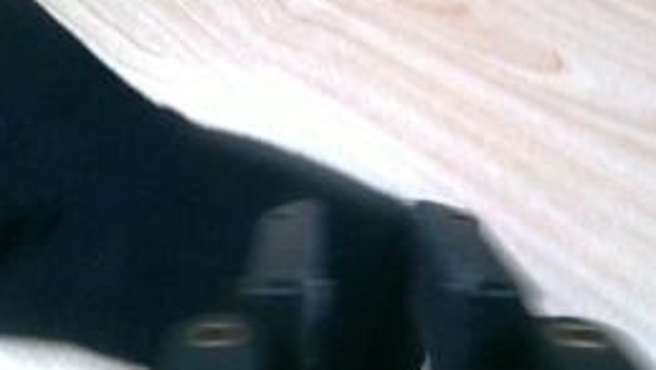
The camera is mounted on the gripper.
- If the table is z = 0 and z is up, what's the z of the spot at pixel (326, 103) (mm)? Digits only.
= 0
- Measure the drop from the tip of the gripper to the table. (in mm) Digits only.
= 39
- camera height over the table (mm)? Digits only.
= 140
